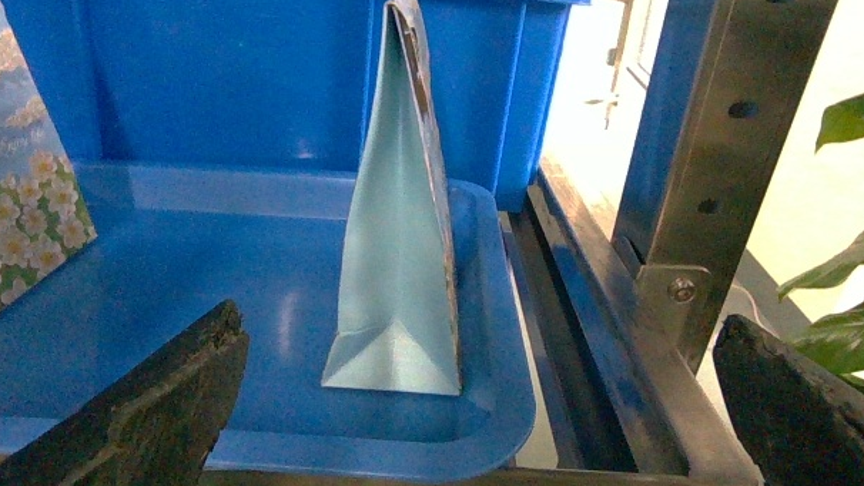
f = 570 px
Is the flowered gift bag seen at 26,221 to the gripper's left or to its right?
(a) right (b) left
b
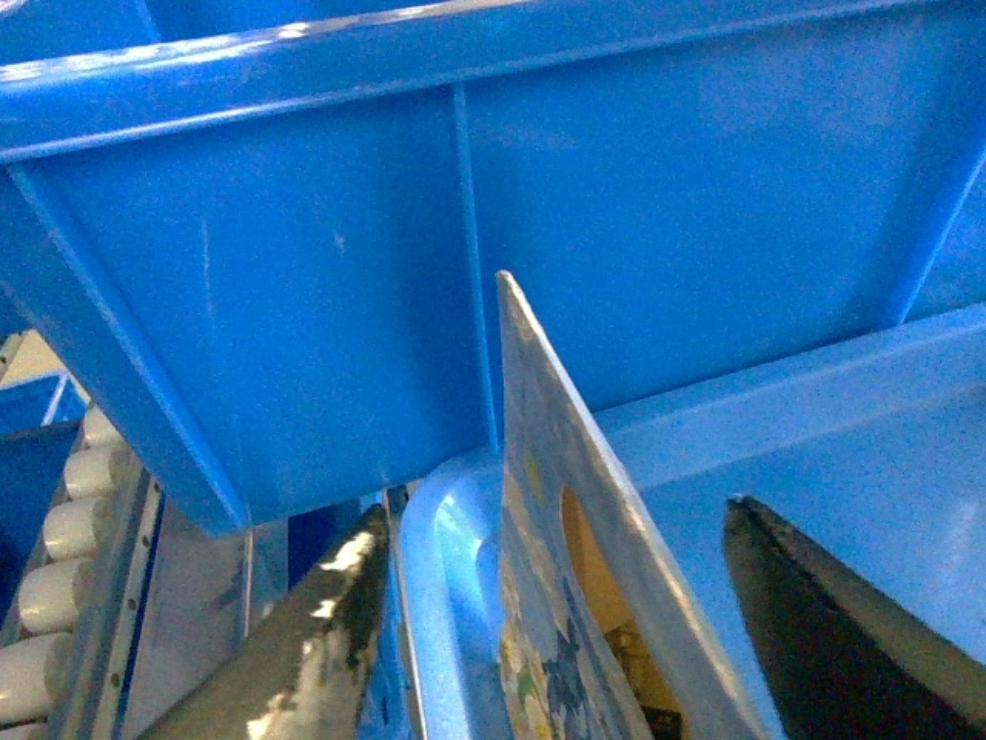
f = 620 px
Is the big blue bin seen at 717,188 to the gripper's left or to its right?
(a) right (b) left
a
